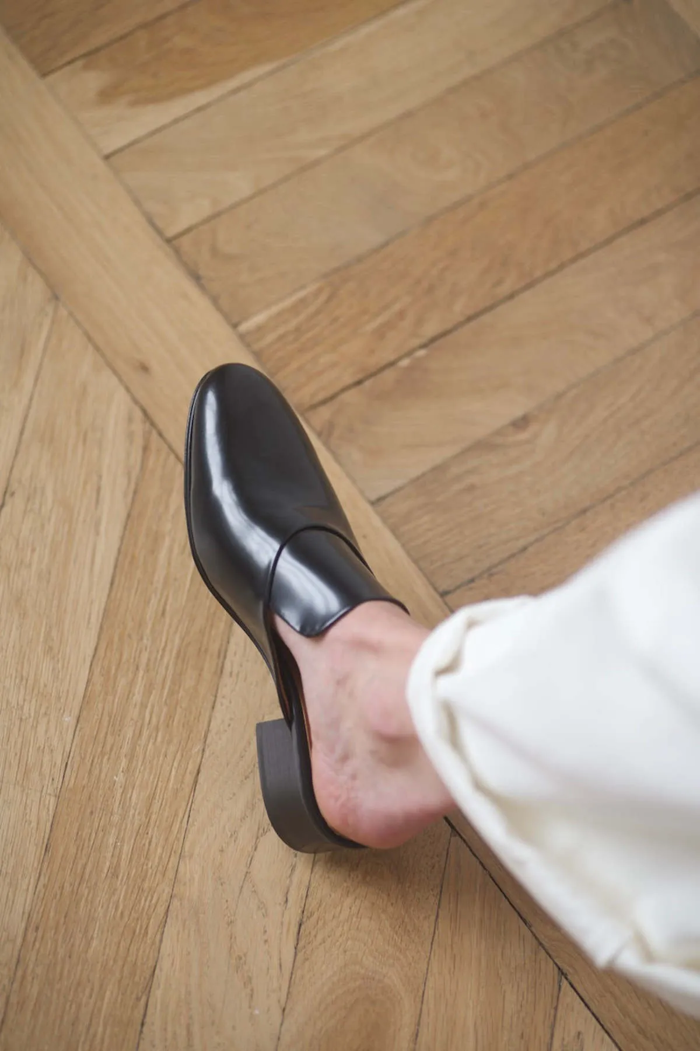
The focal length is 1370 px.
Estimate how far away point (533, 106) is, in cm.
84.3
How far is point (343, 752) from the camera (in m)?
0.64
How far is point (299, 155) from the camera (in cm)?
83.1
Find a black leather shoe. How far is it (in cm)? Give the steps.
Location: (269, 562)
Opposite edges: (240, 365), (319, 848)
Apparent size = √((319 − 240)² + (848 − 365)²) = 489 px
True size ≈ 25.0 cm
Distance from the camera = focal length × true size ÷ apparent size = 1370 × 25.0 ÷ 489 = 70.0 cm
